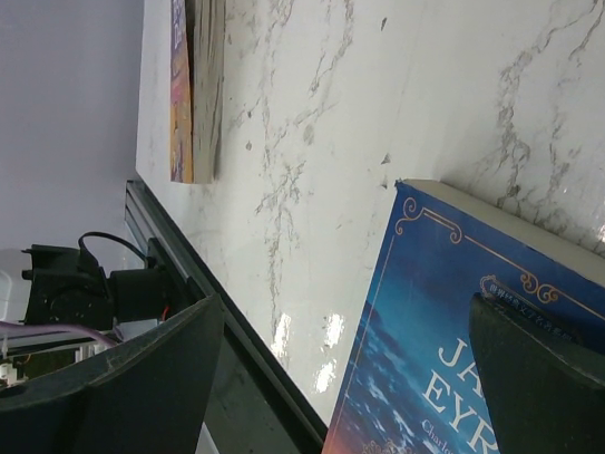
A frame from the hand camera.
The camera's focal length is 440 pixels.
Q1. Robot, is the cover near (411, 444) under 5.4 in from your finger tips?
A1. Yep

